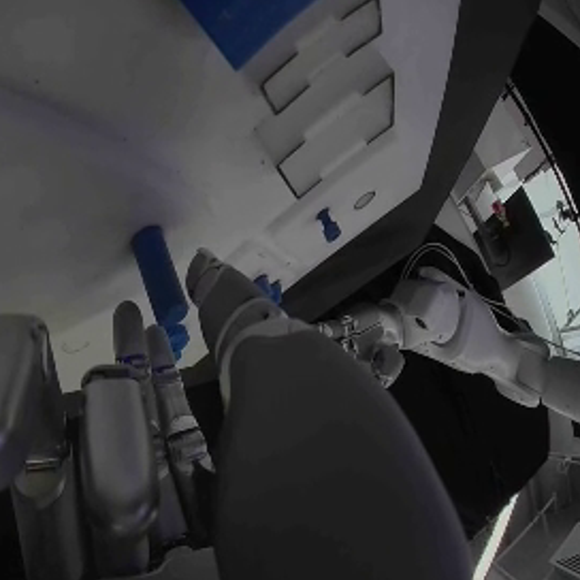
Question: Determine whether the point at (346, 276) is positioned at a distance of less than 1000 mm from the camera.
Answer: Yep

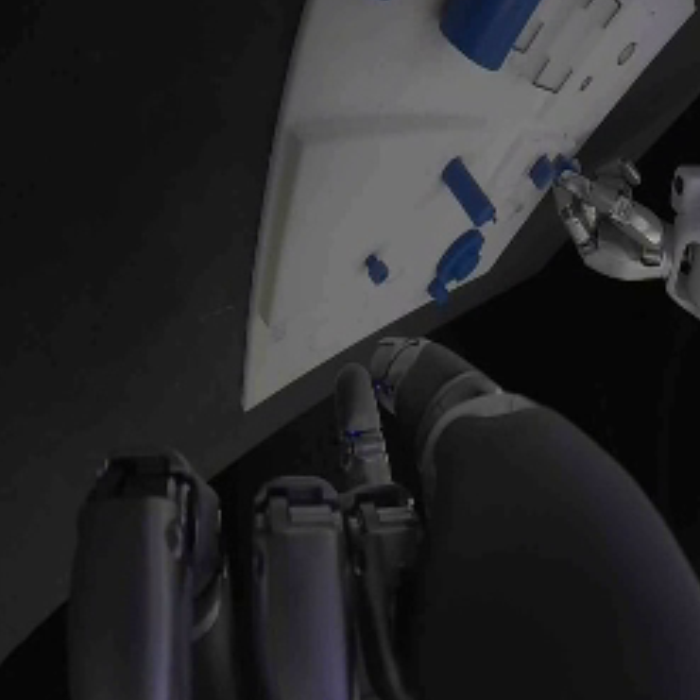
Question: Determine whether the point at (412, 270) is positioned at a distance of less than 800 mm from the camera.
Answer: Yep

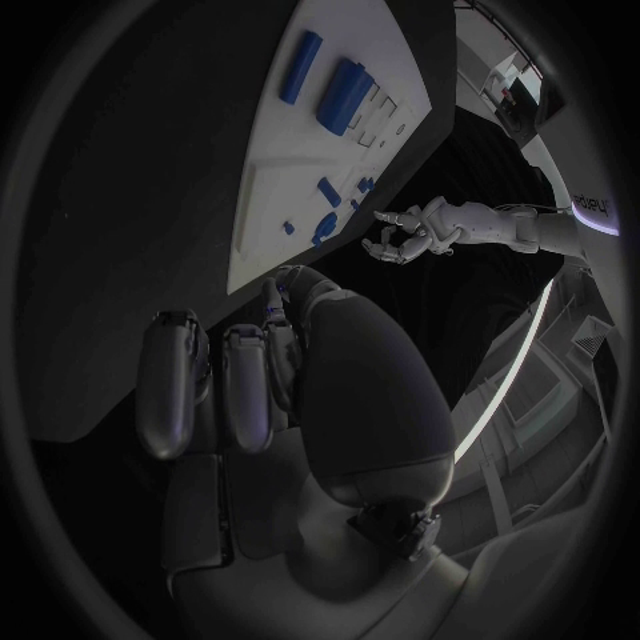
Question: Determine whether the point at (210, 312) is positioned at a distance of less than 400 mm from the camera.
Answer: Yep

